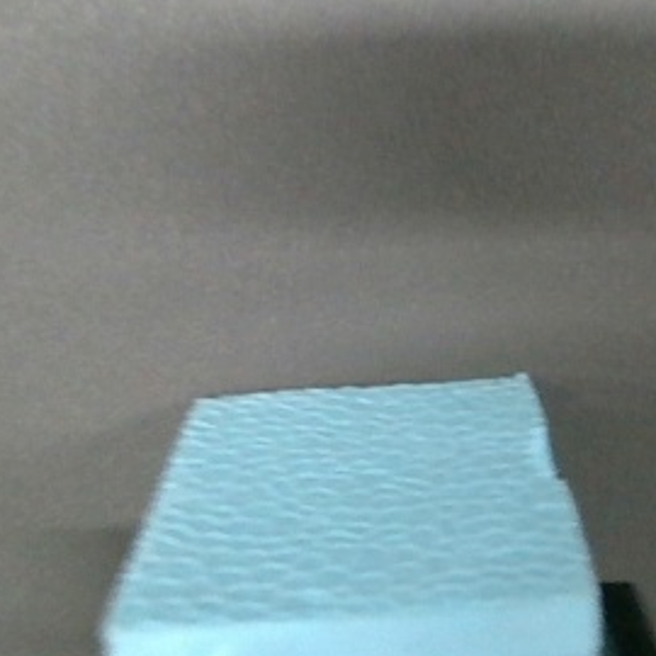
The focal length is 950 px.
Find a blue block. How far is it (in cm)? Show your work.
Location: (351, 630)
Edge pixels: (105, 630), (598, 630)
Size in the image = 598 - 105 = 493 px
Actual size ≈ 5.4 cm
Distance = focal length * actual size / size in the image = 950 * 5.4 / 493 = 10.4 cm
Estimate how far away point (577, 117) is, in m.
0.145
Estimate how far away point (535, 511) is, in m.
0.120
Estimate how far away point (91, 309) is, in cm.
15.2
